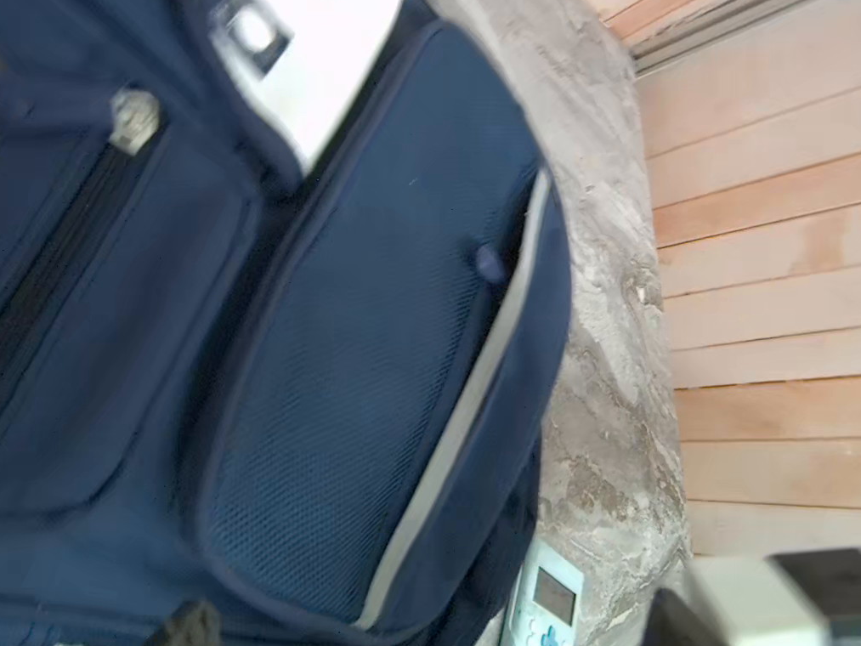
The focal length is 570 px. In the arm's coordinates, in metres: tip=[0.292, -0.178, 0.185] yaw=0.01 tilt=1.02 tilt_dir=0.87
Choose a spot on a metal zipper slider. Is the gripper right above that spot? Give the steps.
Metal zipper slider: pixel (133, 105)
Where the gripper would land: (156, 550)
Gap right in the image ≈ -0.024 m
Gap up in the image ≈ 0.116 m
Image right, in the arm's axes = (cos(yaw), sin(yaw)) = (cos(0.01), sin(0.01)) = (1.000, 0.010)
Image up, in the arm's axes = (-sin(yaw), cos(yaw)) = (-0.010, 1.000)
Move = gap right × image right + gap up × image up = -0.024 × (1.000, 0.010) + 0.116 × (-0.010, 1.000) = (-0.025, 0.116) m
New position = tip + move = (0.292, -0.178) + (-0.025, 0.116) = (0.267, -0.062) m
Length of the move = √((-0.025)² + 0.116²) = 0.119 m
Lined up (within 0.02 m)? 0.119 ≥ 0.02, so no
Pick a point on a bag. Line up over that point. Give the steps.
Bag: pixel (99, 297)
Where the gripper would land: (156, 550)
Gap right in the image ≈ -0.025 m
Gap up in the image ≈ 0.062 m
Image right, in the arm's axes = (cos(yaw), sin(yaw)) = (cos(0.01), sin(0.01)) = (1.000, 0.010)
Image up, in the arm's axes = (-sin(yaw), cos(yaw)) = (-0.010, 1.000)
Move = gap right × image right + gap up × image up = -0.025 × (1.000, 0.010) + 0.062 × (-0.010, 1.000) = (-0.026, 0.062) m
New position = tip + move = (0.292, -0.178) + (-0.026, 0.062) = (0.266, -0.116) m
Length of the move = √((-0.026)² + 0.062²) = 0.067 m
Lined up already (within 0.02 m)? 0.067 ≥ 0.02, so no
